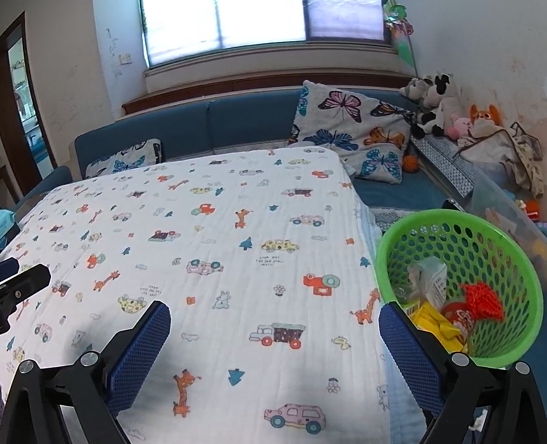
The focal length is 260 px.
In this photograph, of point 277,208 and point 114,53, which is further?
point 114,53

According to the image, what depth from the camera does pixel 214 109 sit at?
50.14 inches

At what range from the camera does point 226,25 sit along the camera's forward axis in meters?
1.601

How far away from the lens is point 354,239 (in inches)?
13.54

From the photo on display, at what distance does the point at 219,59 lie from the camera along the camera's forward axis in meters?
1.690

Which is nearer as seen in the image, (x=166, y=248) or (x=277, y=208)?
(x=166, y=248)

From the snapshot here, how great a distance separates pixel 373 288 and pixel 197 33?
2.224 meters

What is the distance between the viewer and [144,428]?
164 millimetres

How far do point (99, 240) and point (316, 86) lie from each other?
3.751ft

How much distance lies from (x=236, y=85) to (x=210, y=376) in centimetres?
160.9

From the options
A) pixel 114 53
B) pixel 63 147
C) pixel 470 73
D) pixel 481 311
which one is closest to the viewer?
pixel 481 311

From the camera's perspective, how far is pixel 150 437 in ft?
0.515

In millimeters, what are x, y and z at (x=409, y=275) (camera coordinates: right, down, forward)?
(222, 85, 375)

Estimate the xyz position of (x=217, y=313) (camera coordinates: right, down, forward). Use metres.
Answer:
(-0.064, 0.103, 0.276)

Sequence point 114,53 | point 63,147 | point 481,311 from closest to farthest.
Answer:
point 481,311
point 114,53
point 63,147

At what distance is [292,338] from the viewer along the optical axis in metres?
0.243

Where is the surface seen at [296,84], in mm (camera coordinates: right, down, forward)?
(142, -842, 1431)

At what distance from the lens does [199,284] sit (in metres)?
0.313

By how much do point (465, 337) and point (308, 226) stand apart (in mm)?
307

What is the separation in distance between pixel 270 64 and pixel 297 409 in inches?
80.30

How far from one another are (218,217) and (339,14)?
2.032 m

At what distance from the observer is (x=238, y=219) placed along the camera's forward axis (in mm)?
419

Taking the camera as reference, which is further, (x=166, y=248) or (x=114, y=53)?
(x=114, y=53)
